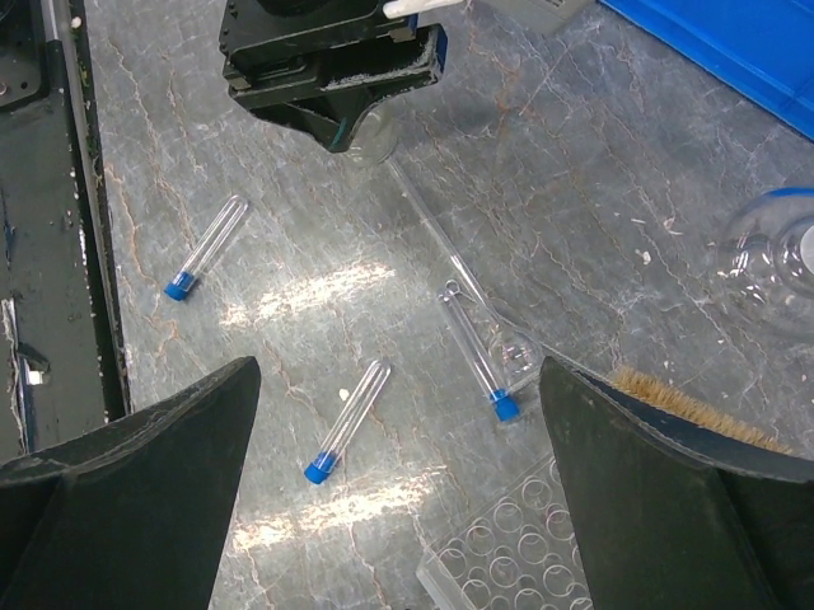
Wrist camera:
The arm's lateral step to align the jaws with the blue-capped test tube @ (227, 221) is 0.122 m left.
The arm's lateral step to align the jaws with the tan brush is 0.133 m right.
The arm's lateral step to align the jaws with the blue plastic bin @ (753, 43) is 0.198 m right.
